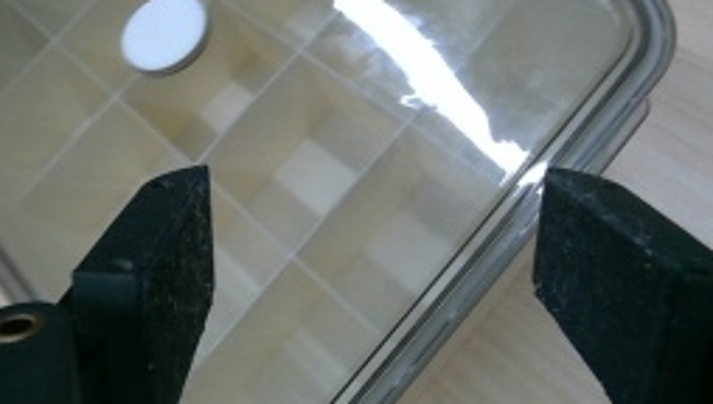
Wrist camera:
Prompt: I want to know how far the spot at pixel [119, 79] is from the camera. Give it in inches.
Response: 10.5 inches.

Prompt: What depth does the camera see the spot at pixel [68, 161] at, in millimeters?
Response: 254 millimeters.

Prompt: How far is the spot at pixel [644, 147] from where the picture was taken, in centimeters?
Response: 24.7 centimeters.

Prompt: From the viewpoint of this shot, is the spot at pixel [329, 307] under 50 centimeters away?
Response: Yes.

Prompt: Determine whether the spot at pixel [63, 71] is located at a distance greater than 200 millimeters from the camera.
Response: Yes.

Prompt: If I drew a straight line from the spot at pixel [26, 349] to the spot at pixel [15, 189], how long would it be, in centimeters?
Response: 22.0 centimeters.

